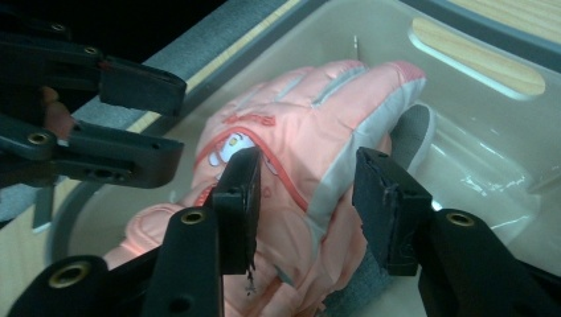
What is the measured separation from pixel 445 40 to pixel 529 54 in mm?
46

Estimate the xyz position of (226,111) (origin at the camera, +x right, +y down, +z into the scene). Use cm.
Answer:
(-2.7, -2.4, 14.6)

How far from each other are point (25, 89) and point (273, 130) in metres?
0.120

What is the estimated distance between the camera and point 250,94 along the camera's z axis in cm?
15.6

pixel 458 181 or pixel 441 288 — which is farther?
pixel 458 181

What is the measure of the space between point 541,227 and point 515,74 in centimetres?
9.8

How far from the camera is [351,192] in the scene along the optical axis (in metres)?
0.112

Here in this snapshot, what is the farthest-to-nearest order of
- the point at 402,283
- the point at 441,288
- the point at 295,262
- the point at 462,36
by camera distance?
the point at 402,283 → the point at 462,36 → the point at 295,262 → the point at 441,288

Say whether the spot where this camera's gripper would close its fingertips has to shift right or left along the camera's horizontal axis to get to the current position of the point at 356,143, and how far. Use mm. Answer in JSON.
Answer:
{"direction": "right", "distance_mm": 20}

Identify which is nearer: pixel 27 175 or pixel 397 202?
pixel 397 202

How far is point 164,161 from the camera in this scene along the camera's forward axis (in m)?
0.099

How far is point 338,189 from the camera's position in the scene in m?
0.101

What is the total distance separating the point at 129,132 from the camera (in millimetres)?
96

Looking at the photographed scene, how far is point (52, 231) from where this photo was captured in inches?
6.62

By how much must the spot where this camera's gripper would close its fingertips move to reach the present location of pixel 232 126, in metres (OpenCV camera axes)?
(-0.029, -0.020, 0.010)

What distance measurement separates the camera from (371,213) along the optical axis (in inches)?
3.30

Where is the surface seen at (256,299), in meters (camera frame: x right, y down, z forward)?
(-0.008, 0.046, 0.094)

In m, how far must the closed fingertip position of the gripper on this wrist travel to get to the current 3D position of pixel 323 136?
0.017

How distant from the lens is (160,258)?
0.055 meters

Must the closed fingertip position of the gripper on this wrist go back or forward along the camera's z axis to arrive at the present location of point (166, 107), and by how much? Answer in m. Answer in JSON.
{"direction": "forward", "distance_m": 0.052}

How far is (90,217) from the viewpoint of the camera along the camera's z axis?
18.5cm

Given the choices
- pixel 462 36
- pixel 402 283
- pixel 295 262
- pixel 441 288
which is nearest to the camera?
pixel 441 288

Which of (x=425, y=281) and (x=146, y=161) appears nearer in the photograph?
(x=425, y=281)

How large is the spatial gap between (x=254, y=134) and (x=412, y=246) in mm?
69

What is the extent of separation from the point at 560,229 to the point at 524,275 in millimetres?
176

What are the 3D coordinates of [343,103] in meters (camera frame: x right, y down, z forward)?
(0.028, -0.024, 0.127)

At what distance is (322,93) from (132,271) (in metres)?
0.096
